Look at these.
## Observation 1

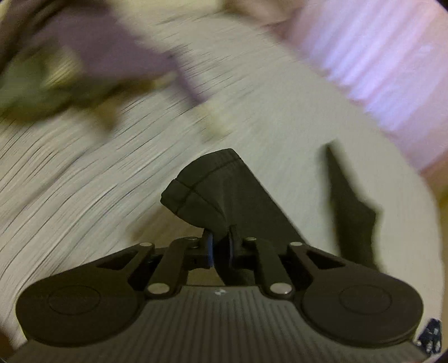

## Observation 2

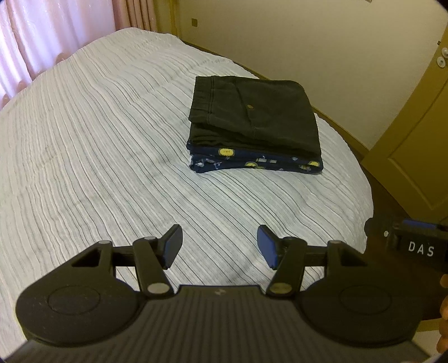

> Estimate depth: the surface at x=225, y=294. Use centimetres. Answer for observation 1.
around 6.0 centimeters
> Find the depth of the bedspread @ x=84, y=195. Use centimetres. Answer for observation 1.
around 24.0 centimeters
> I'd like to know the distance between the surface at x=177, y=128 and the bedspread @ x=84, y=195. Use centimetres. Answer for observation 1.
around 19.8 centimeters
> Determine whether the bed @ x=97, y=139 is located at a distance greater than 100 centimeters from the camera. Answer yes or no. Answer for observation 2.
no
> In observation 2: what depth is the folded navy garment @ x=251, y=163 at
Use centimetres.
around 45.2 centimeters
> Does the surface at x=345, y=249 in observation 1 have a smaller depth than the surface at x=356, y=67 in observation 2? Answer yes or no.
yes
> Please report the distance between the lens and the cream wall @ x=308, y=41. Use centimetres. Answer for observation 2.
around 110.1 centimeters
